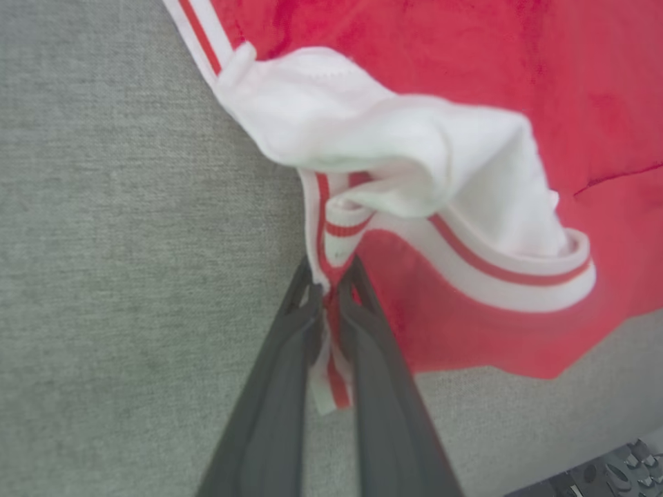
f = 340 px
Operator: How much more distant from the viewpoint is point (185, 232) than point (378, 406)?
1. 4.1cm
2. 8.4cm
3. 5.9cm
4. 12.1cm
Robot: 3
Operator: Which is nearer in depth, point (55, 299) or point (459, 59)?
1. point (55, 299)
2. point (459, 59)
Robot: 1
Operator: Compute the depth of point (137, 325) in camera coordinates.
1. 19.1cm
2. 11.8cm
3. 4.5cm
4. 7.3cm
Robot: 2
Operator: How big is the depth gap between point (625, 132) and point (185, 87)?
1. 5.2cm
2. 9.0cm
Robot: 1
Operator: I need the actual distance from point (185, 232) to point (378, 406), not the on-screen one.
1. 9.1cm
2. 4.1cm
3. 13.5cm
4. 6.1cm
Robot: 1
